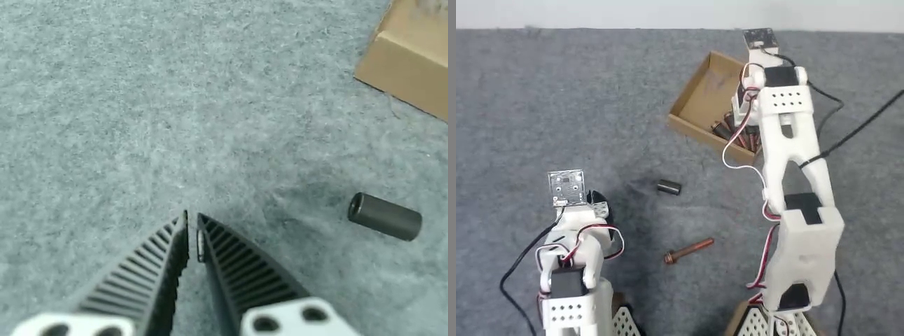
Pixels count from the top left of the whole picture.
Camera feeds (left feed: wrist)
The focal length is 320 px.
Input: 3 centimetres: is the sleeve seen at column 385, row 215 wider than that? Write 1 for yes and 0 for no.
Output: 0
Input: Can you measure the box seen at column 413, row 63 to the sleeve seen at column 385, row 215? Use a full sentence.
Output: The distance separating the box seen at column 413, row 63 and the sleeve seen at column 385, row 215 is roughly 9 centimetres.
